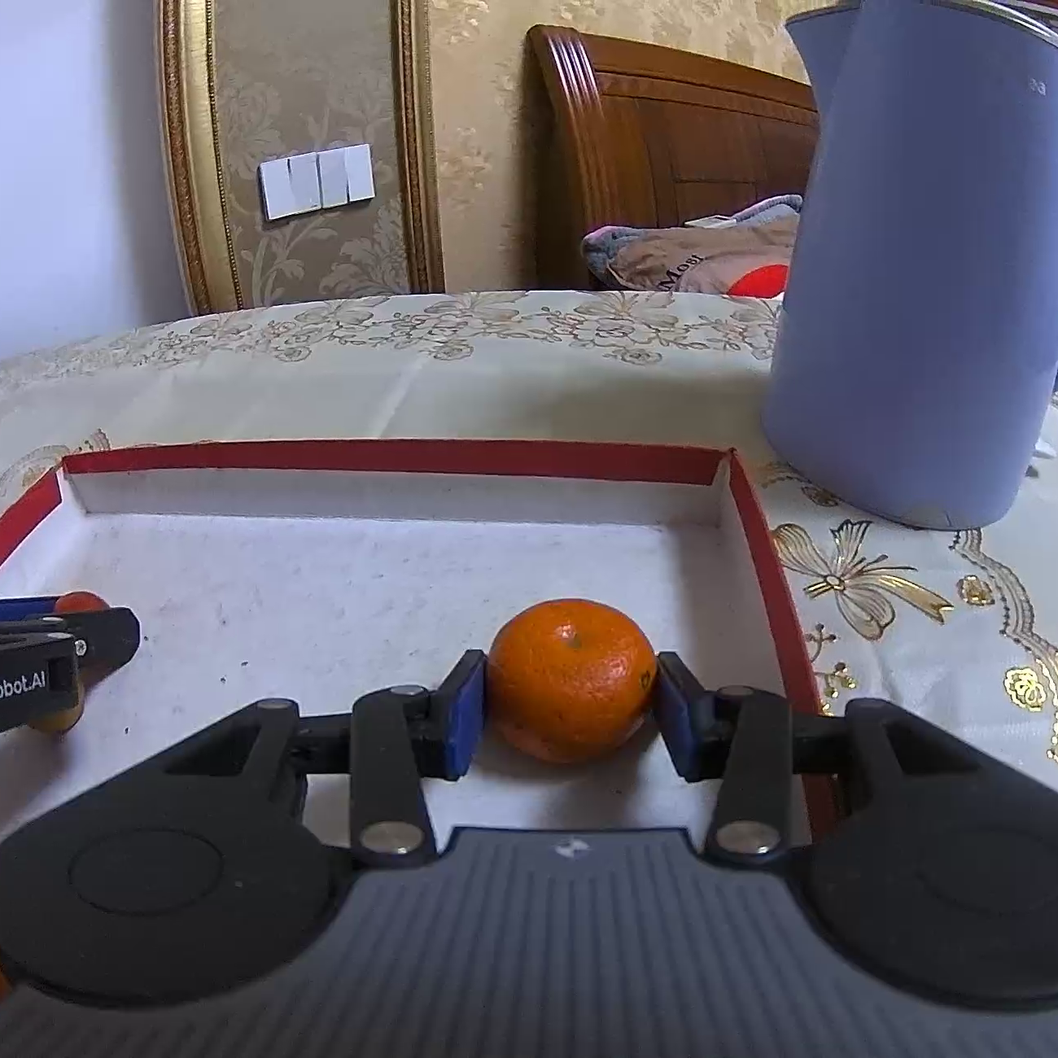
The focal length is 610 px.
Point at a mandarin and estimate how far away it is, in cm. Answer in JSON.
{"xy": [573, 690], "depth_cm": 12.4}
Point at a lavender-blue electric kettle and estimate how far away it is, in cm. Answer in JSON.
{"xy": [929, 269], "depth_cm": 19.4}
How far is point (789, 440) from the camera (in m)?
0.27
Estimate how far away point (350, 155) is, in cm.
75.8
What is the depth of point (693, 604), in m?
0.20
